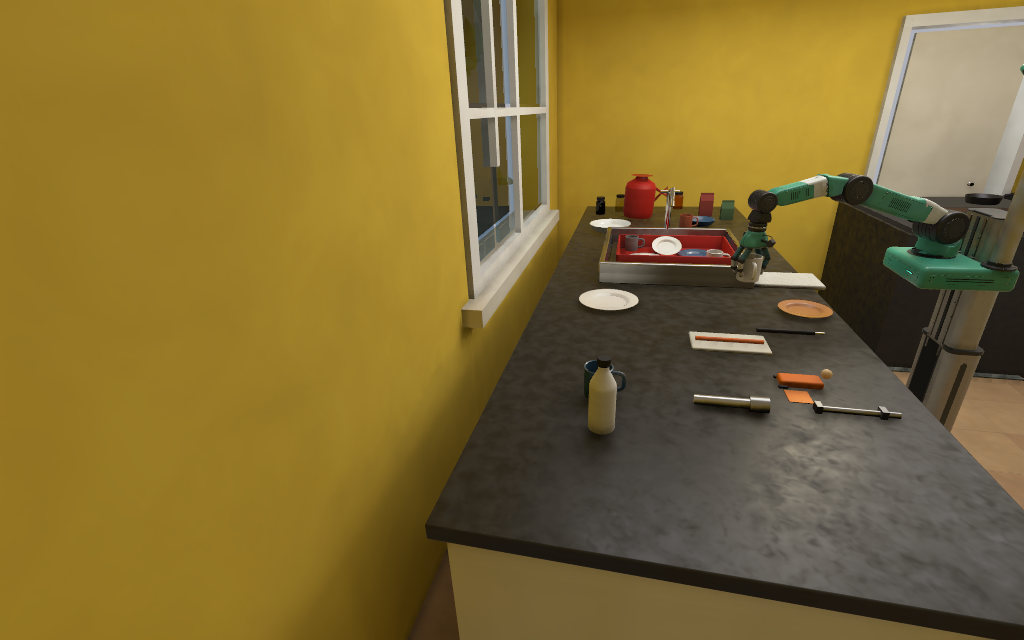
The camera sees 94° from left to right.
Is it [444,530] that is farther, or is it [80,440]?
[444,530]

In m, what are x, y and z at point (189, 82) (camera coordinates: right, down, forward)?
(-0.491, -0.361, 0.723)

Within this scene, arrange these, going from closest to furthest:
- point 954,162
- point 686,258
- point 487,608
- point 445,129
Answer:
point 487,608 → point 445,129 → point 686,258 → point 954,162

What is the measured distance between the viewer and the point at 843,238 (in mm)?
3648

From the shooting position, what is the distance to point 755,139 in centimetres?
373.5

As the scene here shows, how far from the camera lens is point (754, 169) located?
12.532ft

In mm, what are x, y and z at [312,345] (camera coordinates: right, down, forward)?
(-438, 56, 1043)

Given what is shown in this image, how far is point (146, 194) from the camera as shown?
669mm

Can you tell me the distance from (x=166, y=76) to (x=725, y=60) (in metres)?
3.92

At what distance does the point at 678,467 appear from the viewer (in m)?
1.06

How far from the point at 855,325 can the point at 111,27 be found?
13.351 ft

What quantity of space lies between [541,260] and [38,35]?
324.8 cm

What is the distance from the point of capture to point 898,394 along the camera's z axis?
1278mm

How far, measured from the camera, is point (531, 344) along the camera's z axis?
1644 mm

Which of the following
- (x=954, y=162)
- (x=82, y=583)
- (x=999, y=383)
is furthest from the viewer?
(x=954, y=162)

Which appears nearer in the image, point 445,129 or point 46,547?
point 46,547

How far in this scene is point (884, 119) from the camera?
11.320 feet

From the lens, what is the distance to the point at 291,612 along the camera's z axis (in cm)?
102.6

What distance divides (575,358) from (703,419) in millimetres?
450

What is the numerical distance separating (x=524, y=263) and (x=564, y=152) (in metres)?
1.86

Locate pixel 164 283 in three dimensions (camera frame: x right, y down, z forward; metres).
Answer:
(-0.514, -0.054, 0.702)

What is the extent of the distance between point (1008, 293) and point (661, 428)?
3.02 meters

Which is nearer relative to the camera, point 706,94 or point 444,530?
point 444,530
